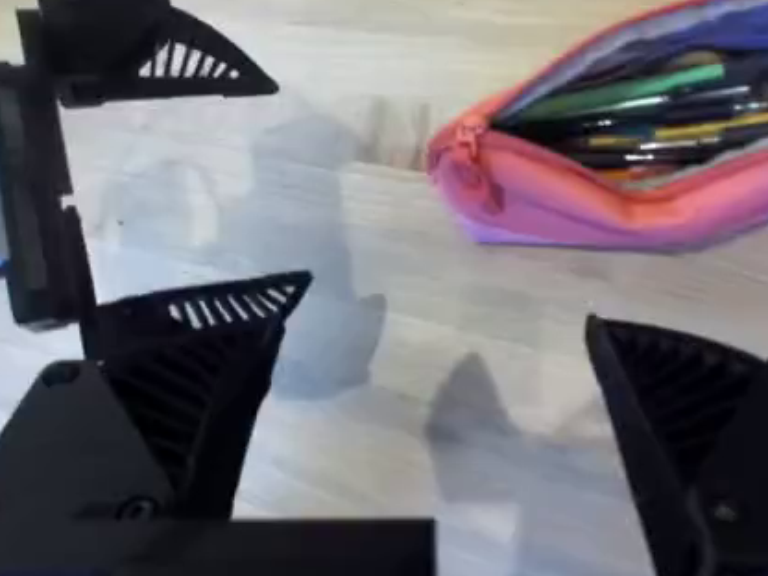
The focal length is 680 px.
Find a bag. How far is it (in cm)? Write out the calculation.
Location: (527, 196)
Edge pixels: (630, 21), (710, 243)
Size in the image = √((710 - 630)² + (243 - 21)²) = 236 px
Real size ≈ 11.5 cm
Distance from the camera = focal length × real size / size in the image = 680 × 11.5 / 236 = 33.1 cm
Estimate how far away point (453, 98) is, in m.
0.438
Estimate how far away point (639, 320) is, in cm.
37.7
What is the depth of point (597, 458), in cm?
37.1
